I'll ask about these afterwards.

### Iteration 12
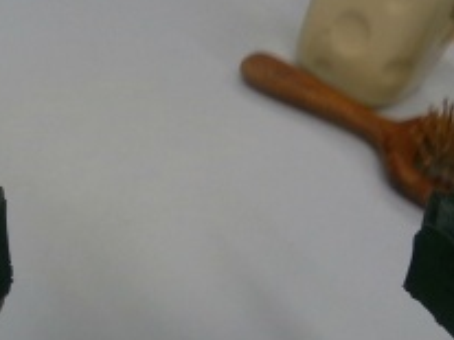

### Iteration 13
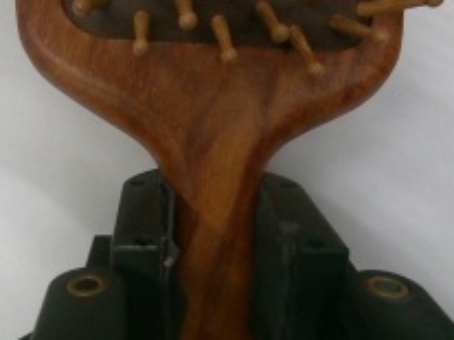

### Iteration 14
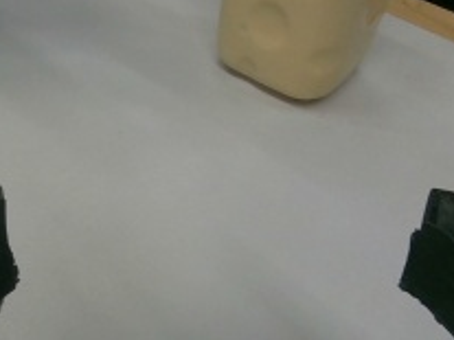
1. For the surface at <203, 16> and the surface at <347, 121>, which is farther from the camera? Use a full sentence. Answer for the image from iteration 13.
Of the surface at <203, 16> and the surface at <347, 121>, the more remote from the camera is the surface at <347, 121>.
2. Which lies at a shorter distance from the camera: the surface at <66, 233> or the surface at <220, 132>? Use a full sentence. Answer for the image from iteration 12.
From the camera's viewpoint, the closer of the surface at <66, 233> and the surface at <220, 132> is the surface at <66, 233>.
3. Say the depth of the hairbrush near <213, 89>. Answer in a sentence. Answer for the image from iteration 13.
The camera's distance to the hairbrush near <213, 89> comes out to 8.2 cm.
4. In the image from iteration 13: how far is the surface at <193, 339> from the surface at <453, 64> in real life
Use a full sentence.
The distance separating the surface at <453, 64> and the surface at <193, 339> is roughly 12.9 cm.
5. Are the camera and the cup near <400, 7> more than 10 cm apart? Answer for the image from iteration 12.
yes
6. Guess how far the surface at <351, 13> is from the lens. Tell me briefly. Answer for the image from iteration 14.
The depth of the surface at <351, 13> is 26.5 cm.
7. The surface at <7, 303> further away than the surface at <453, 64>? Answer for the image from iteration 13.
no
